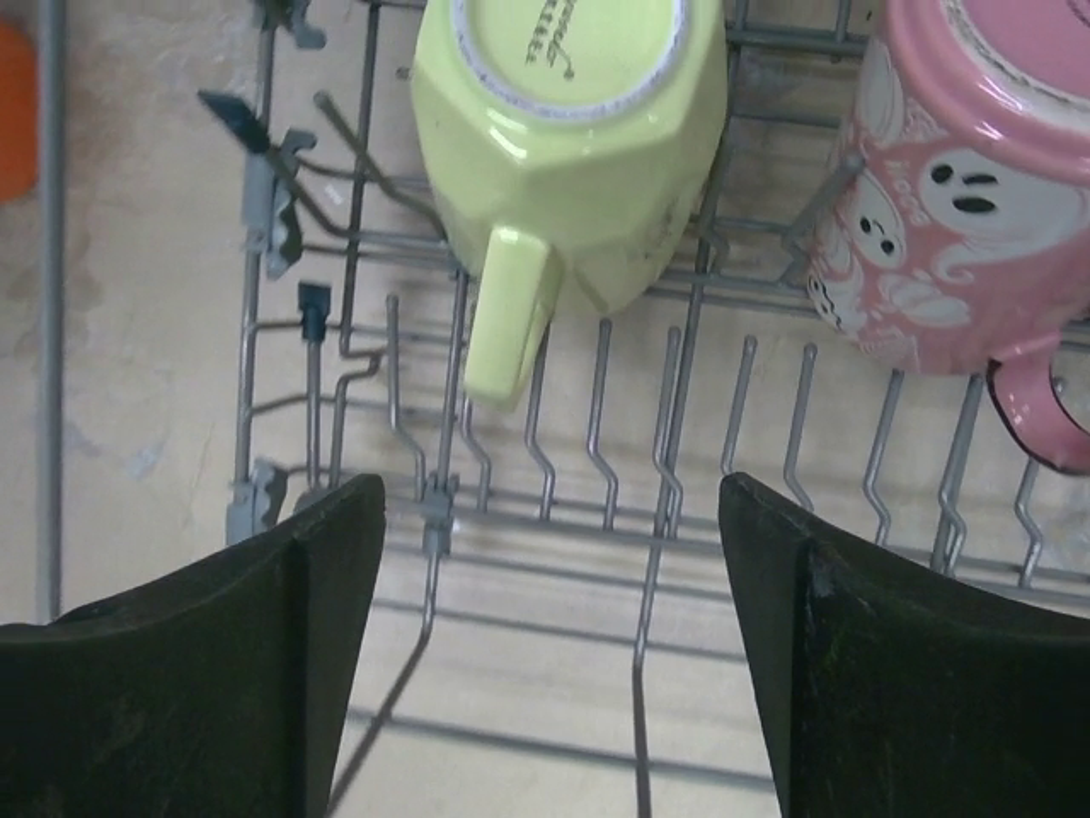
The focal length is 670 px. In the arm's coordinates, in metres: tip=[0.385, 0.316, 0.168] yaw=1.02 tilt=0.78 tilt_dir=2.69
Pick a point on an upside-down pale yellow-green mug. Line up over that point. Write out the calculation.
Upside-down pale yellow-green mug: pixel (571, 128)
Going straight down, the gripper lands at: (588, 417)
Offset right in the image ≈ 0.006 m (measured in the arm's xy plane; from this camera angle, the point appears left of the landing spot)
Offset up in the image ≈ 0.074 m
Image right, in the arm's axes = (cos(yaw), sin(yaw)) = (cos(1.02), sin(1.02)) = (0.523, 0.852)
Image up, in the arm's axes = (-sin(yaw), cos(yaw)) = (-0.852, 0.523)
Move = offset right × image right + offset up × image up = 0.006 × (0.523, 0.852) + 0.074 × (-0.852, 0.523) = (-0.060, 0.044) m
Goal = tip + move = (0.385, 0.316) + (-0.060, 0.044) = (0.325, 0.360) m
Distance to move = √((-0.060)² + 0.044²) = 0.074 m
Lined up already (within 0.02 m)? 0.074 ≥ 0.02, so no
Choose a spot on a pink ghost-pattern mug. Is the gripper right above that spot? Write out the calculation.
Pink ghost-pattern mug: pixel (963, 205)
Going straight down, the gripper lands at: (588, 417)
Offset right in the image ≈ 0.089 m
Offset up in the image ≈ 0.062 m
Image right, in the arm's axes = (cos(yaw), sin(yaw)) = (cos(1.02), sin(1.02)) = (0.523, 0.852)
Image up, in the arm's axes = (-sin(yaw), cos(yaw)) = (-0.852, 0.523)
Move = offset right × image right + offset up × image up = 0.089 × (0.523, 0.852) + 0.062 × (-0.852, 0.523) = (-0.006, 0.108) m
Goal = tip + move = (0.385, 0.316) + (-0.006, 0.108) = (0.379, 0.424) m
Distance to move = √((-0.006)² + 0.108²) = 0.108 m
Lined up (within 0.02 m)? 0.108 ≥ 0.02, so no
